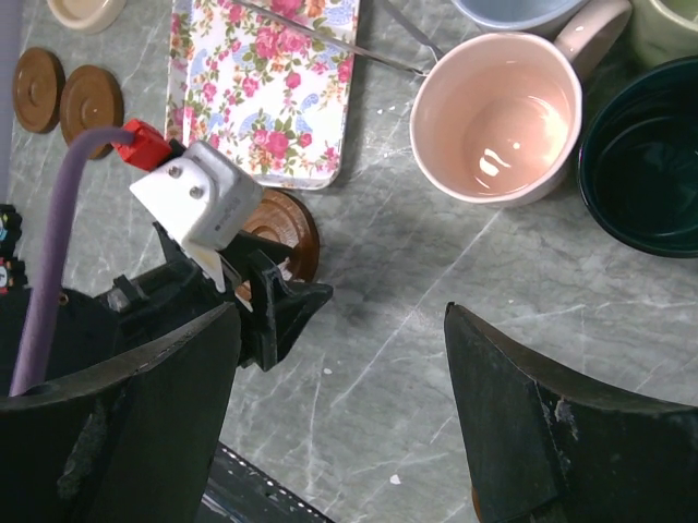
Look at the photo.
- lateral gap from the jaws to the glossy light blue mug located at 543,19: Right 0.093 meters
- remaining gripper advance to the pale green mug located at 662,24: 0.125 meters
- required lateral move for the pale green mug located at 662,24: Right
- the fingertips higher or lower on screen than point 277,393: Higher
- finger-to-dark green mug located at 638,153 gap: 0.226 meters
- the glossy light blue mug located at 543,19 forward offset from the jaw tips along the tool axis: 0.136 meters
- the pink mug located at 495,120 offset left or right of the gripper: Right 0.100 meters
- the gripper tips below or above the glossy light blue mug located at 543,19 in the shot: Below
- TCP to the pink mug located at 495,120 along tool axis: 0.184 meters
